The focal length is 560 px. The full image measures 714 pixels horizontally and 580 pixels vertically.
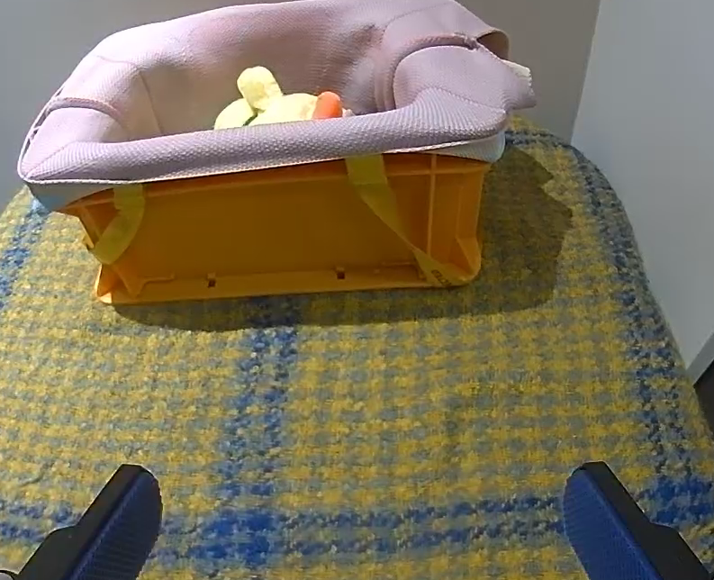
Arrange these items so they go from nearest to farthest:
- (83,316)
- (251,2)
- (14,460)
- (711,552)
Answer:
(711,552)
(14,460)
(83,316)
(251,2)

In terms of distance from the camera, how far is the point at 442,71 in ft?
1.034

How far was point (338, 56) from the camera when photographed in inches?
16.05

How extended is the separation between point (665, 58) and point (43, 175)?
0.435m

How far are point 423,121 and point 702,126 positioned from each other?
0.644 feet

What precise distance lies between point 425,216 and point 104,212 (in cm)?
19.9

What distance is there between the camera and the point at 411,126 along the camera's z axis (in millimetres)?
280

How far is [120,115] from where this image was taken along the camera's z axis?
346mm

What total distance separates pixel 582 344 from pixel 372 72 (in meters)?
0.250

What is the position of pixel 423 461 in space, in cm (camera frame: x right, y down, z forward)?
(3.8, 9.9, 30.9)

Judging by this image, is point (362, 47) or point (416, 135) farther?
point (362, 47)

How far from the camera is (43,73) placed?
1.740 ft

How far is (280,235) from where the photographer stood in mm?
357

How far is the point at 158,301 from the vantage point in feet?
1.279

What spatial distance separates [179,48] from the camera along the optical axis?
0.386 metres

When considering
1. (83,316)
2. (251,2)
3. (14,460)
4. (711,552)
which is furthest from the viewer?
(251,2)

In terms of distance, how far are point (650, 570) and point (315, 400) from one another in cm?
28.2

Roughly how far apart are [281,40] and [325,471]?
31.5 cm

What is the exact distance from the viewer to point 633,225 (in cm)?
43.0

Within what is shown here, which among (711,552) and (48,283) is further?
(48,283)

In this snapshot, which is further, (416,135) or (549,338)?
(549,338)

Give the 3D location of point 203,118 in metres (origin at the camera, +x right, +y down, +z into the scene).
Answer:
(-0.121, -0.136, 0.416)

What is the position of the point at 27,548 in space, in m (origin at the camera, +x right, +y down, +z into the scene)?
(-0.206, 0.159, 0.274)
